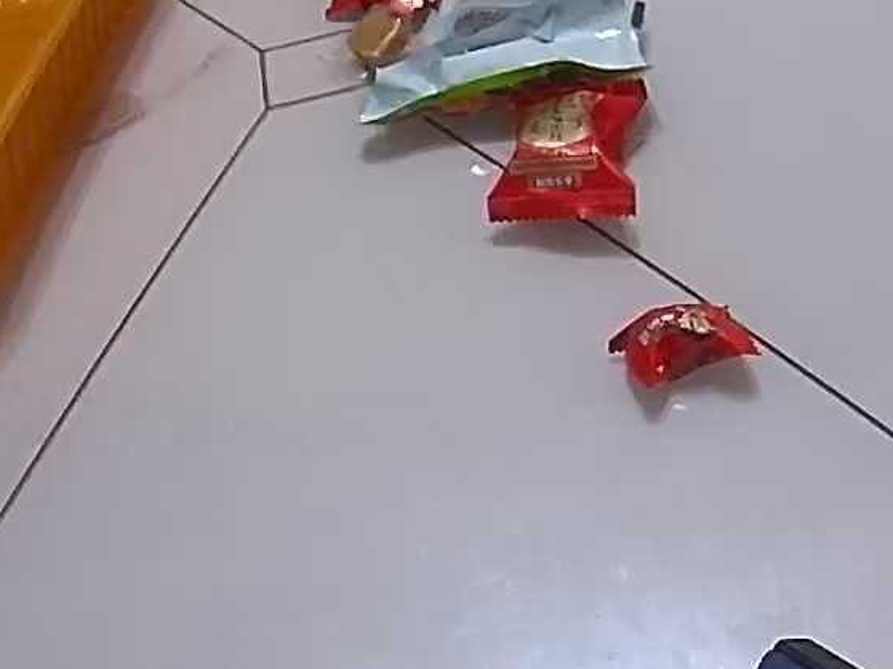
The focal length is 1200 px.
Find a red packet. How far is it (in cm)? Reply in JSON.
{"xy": [565, 175], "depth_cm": 40.3}
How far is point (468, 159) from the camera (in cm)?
45.4
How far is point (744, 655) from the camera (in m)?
0.304
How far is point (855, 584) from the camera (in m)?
0.309
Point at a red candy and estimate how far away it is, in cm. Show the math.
Location: (671, 341)
Opposite edges: (624, 359), (736, 320)
Size in the image = √((736 - 624)² + (359 - 320)²) = 119 px
Actual size ≈ 3.7 cm
Depth = focal length × actual size / size in the image = 1200 × 3.7 / 119 = 37.3 cm
